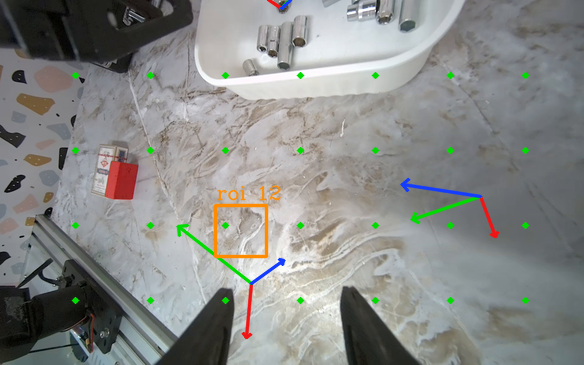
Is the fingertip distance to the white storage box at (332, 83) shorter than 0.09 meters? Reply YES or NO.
NO
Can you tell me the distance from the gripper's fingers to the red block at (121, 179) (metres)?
Approx. 0.381 meters
